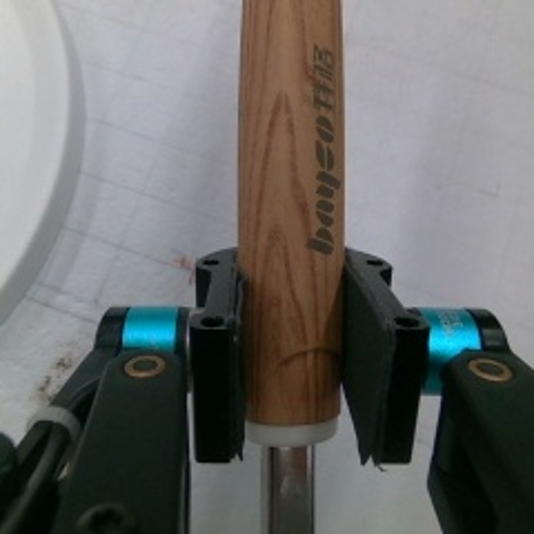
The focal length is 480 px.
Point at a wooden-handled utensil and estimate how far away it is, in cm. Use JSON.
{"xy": [288, 210], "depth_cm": 8.8}
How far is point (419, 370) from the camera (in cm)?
7.3
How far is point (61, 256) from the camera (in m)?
0.159
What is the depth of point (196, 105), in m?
0.169
